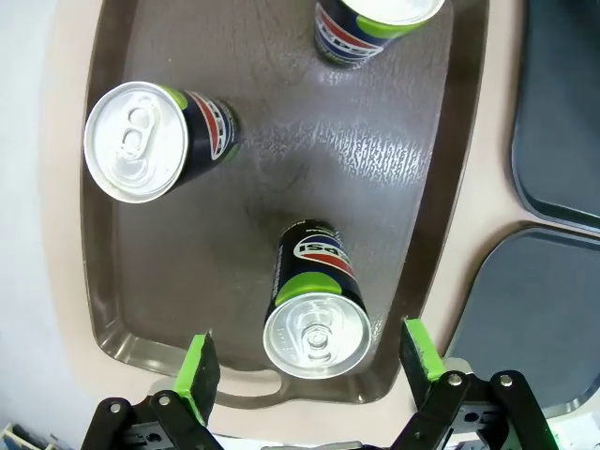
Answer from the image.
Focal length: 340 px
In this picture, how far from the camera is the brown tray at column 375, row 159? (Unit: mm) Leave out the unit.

247

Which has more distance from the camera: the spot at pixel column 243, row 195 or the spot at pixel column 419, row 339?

spot at pixel column 243, row 195

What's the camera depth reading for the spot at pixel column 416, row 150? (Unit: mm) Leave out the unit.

244

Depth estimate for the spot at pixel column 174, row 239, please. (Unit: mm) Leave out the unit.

270

